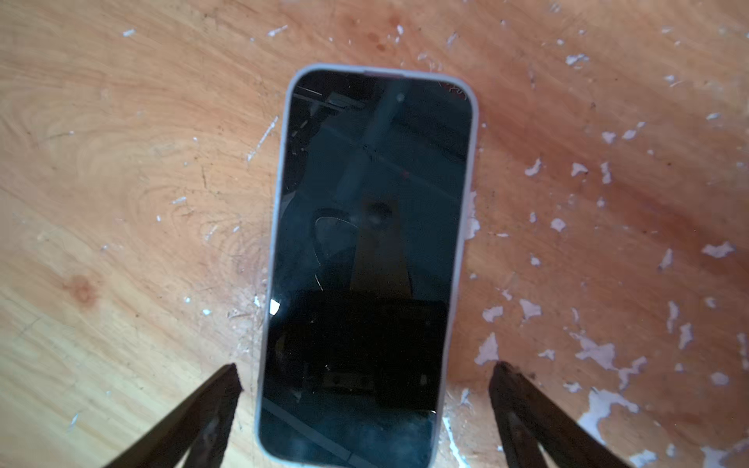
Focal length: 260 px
How far laterally do the gripper fingers have to travel to be aligned with the phone at (373, 243), in centimetres? Number only. Positive means right.
0.4

How far forward is the phone at (373, 243), measured from the fingertips along where the gripper points, in centimetres? Number only.
3.2

